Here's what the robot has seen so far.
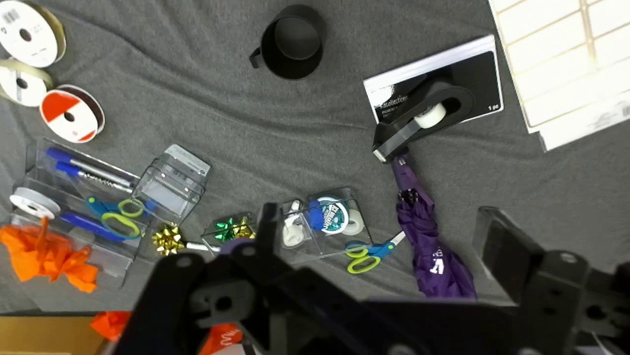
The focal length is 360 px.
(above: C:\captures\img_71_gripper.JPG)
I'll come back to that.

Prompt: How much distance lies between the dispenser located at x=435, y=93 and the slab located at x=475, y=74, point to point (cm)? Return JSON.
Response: {"result_cm": 9.5}

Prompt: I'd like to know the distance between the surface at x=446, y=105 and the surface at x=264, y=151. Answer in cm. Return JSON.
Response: {"result_cm": 33.2}

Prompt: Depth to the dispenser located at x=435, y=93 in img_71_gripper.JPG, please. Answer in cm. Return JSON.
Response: {"result_cm": 51.2}

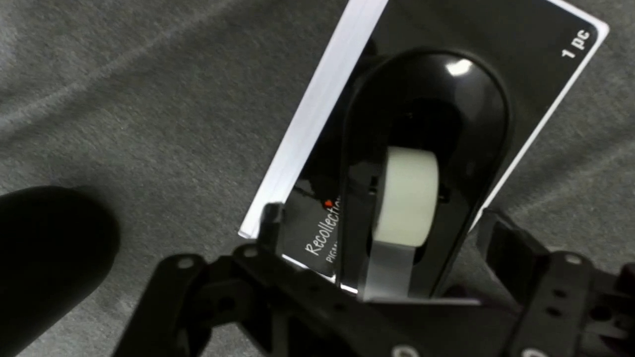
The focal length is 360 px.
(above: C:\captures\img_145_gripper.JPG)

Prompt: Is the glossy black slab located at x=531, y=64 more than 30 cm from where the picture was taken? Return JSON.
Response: {"result": false}

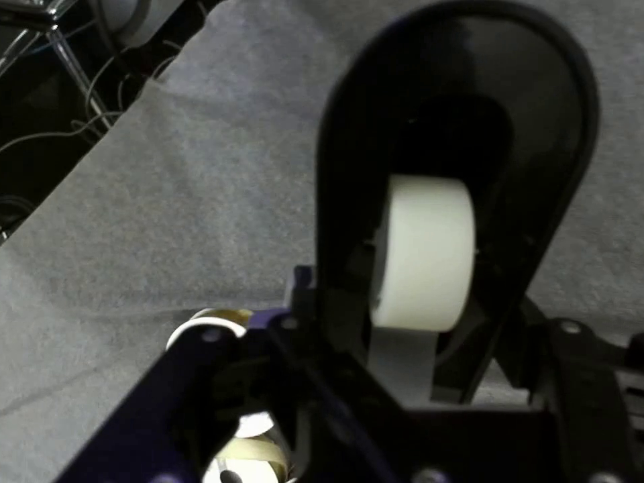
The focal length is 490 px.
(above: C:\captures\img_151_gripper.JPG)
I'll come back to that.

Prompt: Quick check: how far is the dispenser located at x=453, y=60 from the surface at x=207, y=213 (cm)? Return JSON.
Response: {"result_cm": 26.7}

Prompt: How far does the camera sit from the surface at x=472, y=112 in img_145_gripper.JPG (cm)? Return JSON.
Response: {"result_cm": 14.0}

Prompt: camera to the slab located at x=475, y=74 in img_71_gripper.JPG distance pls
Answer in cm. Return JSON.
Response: {"result_cm": 55.6}

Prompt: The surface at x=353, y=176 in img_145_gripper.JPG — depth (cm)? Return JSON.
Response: {"result_cm": 16.8}

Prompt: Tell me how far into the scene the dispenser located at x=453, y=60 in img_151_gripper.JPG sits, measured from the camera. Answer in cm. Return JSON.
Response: {"result_cm": 11.6}

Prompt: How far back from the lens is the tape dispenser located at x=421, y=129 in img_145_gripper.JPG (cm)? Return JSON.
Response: {"result_cm": 14.8}

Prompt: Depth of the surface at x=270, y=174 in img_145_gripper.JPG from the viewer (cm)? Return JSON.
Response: {"result_cm": 22.1}

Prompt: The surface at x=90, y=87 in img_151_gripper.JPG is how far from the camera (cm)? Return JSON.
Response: {"result_cm": 141.6}

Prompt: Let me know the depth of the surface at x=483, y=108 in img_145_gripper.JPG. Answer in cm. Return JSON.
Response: {"result_cm": 13.8}

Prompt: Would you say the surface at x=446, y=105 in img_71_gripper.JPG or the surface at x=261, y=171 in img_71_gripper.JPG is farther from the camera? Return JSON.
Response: {"result": "surface at x=261, y=171 in img_71_gripper.JPG"}

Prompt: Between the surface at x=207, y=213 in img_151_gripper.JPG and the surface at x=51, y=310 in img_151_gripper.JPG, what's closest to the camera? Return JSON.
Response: {"result": "surface at x=207, y=213 in img_151_gripper.JPG"}

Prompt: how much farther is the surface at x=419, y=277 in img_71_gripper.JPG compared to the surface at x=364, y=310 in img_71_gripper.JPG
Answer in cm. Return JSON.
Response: {"result_cm": 70.1}

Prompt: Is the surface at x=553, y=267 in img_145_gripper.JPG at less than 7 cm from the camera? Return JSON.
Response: {"result": false}

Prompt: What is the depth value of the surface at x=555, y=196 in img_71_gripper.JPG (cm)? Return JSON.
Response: {"result_cm": 69.0}

